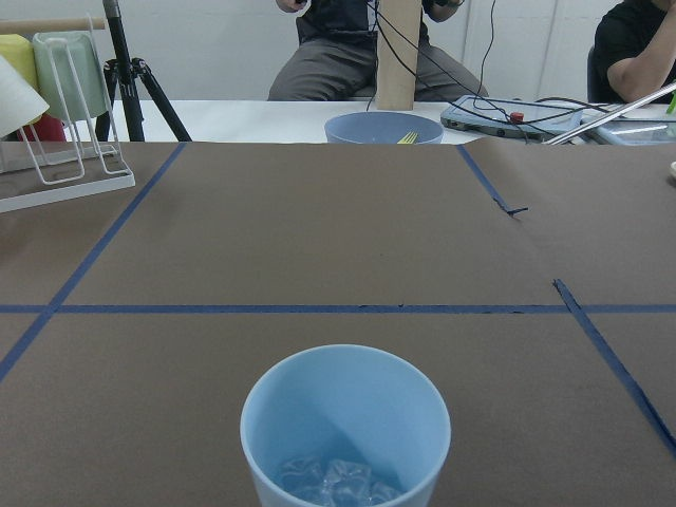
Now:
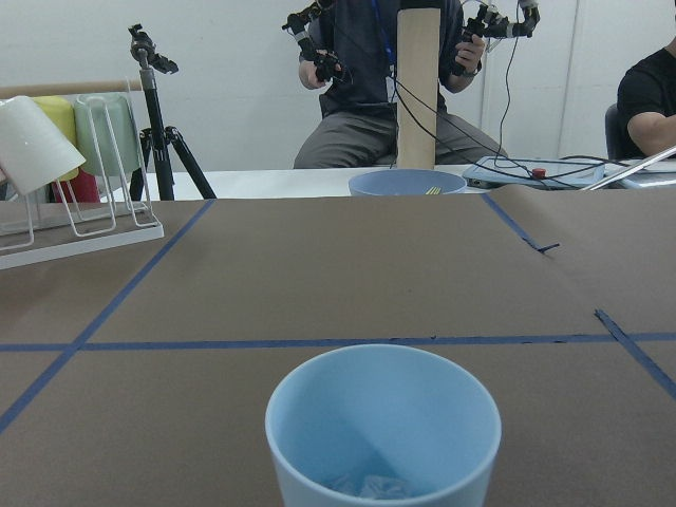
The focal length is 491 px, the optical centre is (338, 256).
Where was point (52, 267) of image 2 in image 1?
[21, 218]
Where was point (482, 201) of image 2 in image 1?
[457, 154]
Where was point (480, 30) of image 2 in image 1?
out of view
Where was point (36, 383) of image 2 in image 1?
[15, 348]
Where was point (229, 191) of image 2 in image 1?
[201, 125]
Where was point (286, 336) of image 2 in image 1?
[260, 301]
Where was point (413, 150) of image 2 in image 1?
[392, 85]
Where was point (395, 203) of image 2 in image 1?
[371, 153]
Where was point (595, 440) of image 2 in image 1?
[539, 412]
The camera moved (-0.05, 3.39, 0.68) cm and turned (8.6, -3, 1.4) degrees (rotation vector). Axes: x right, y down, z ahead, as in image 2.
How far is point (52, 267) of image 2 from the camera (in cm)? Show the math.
Match in image 1: (21, 218)
Lens distortion: small
Without the rotation = (21, 218) rotated by (-8.6, 3, -1.4) degrees = (56, 299)
Parallax in y = 299 - 267 = 32 px
Pixels from centre = 299 - 256 = 43 px
Depth = (focal length * move down - pixels from centre * move ahead) / parallax = (491 * 3.39 - 43 * 0.68) / 32 = (1664.49 - 29.24) / 32 = 1635.25 / 32 = 51.1 cm
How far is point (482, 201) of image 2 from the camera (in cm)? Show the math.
Match in image 1: (457, 154)
Lens distortion: small
Without the rotation = (457, 154) rotated by (-8.6, 3, -1.4) degrees = (480, 225)
Parallax in y = 225 - 201 = 24 px
Pixels from centre = 225 - 256 = -31 px
Depth = (focal length * move down - pixels from centre * move ahead) / parallax = (491 * 3.39 - (-31) * 0.68) / 24 = (1664.49 - (-21.08)) / 24 = 1685.57 / 24 = 70.2 cm
